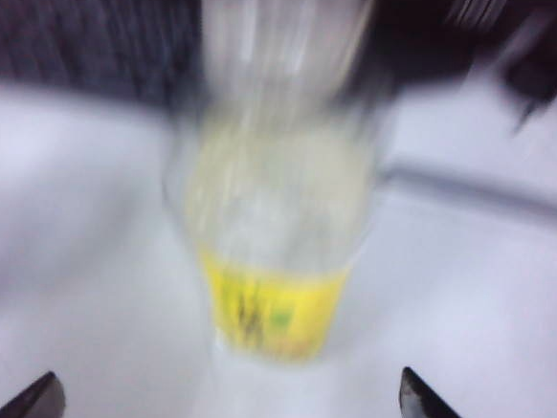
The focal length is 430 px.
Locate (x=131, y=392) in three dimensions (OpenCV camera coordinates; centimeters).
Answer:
(-6.8, 8.5, 20.2)

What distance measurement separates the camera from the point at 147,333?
216 millimetres

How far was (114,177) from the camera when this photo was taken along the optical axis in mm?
262

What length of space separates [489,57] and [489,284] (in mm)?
150

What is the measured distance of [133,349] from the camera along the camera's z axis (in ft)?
0.694

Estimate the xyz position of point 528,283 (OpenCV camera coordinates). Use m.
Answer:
(0.132, 0.039, 0.233)

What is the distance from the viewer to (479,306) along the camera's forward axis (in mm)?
226

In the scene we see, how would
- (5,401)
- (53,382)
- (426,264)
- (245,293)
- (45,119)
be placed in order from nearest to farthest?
(53,382) → (245,293) → (5,401) → (426,264) → (45,119)

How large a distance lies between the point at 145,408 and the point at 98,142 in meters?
0.164

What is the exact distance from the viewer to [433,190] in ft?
0.842

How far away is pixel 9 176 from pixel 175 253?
0.117 meters

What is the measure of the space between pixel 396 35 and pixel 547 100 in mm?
111

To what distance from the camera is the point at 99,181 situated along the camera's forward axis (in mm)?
261

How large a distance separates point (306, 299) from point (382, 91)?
0.643ft

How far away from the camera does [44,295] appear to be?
225mm

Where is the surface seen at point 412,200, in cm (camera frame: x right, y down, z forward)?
(7.8, -0.5, 25.5)

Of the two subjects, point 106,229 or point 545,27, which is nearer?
point 545,27

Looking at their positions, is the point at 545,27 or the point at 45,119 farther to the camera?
the point at 45,119

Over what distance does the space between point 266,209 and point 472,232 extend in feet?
0.584

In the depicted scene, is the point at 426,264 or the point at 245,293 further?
the point at 426,264

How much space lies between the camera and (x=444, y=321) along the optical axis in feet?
0.726

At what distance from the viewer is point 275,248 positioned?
0.368 feet

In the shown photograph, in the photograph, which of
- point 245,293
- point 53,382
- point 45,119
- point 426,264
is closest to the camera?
point 53,382
